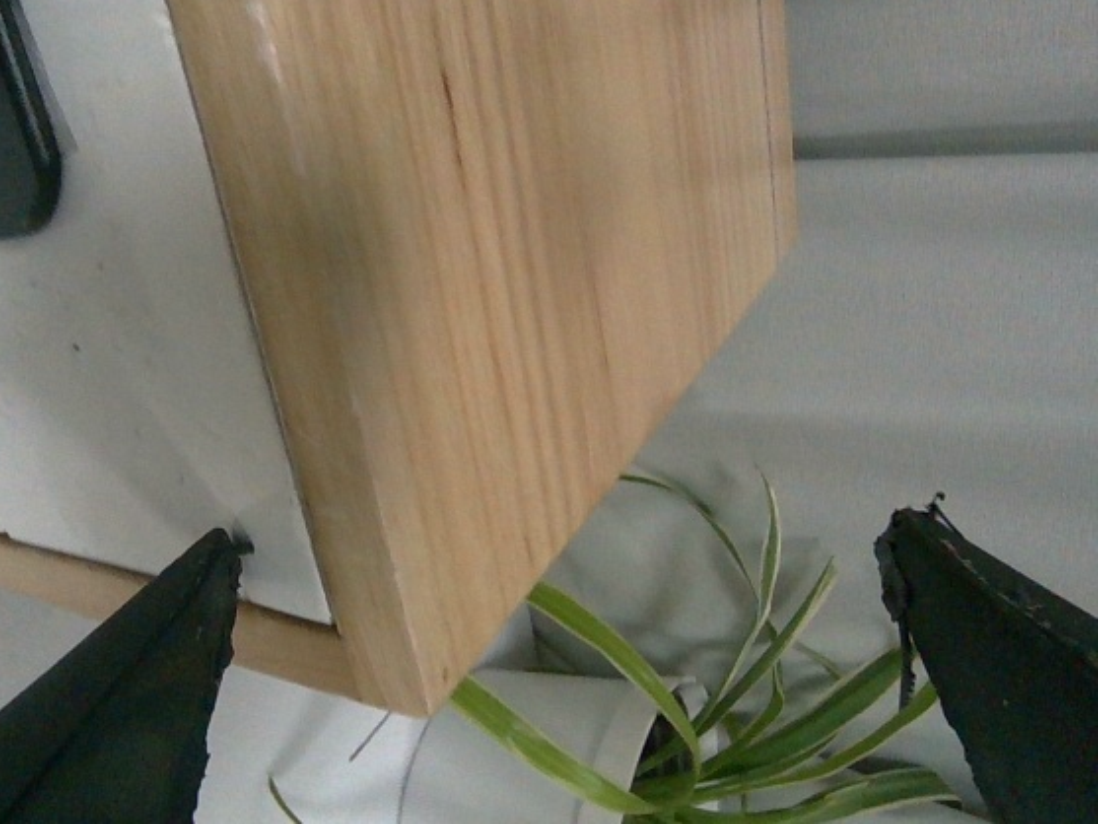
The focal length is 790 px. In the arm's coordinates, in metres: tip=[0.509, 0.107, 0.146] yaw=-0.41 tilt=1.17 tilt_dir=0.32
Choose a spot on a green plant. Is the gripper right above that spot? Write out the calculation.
Green plant: at (771, 754)
Going straight down, the gripper lands at: (491, 534)
Error right in the image ~ 0.364 m
Error up in the image ~ -0.140 m
Image right, in the arm's axes = (cos(yaw), sin(yaw)) = (cos(-0.41), sin(-0.41)) = (0.917, -0.399)
Image up, in the arm's axes = (-sin(yaw), cos(yaw)) = (0.399, 0.917)
Move = error right * image right + error up * image up = 0.364 * (0.917, -0.399) + (-0.140) * (0.399, 0.917) = (0.278, -0.274) m
Goal = tip + move = (0.509, 0.107) + (0.278, -0.274) = (0.787, -0.167) m
Distance to move = sqrt(0.278**2 + (-0.274)**2) = 0.390 m
Lined up (within 0.02 m)? 0.390 >= 0.02, so no
